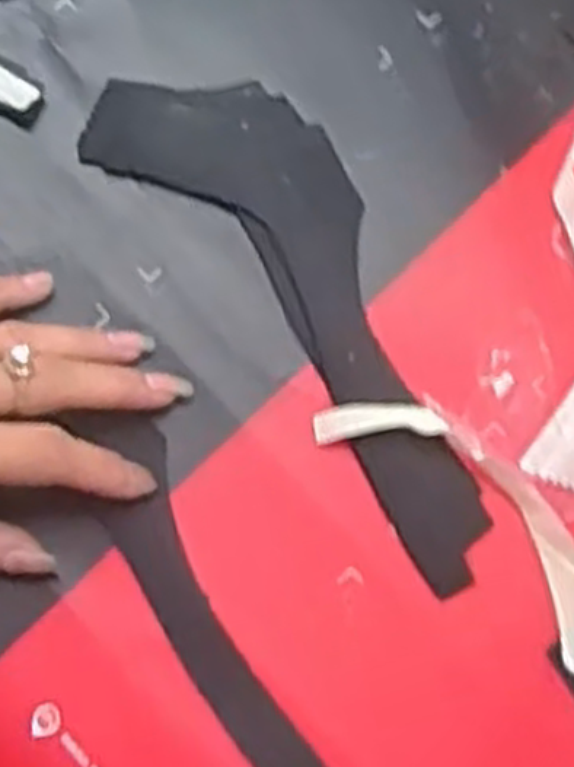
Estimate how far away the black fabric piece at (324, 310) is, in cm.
40.9
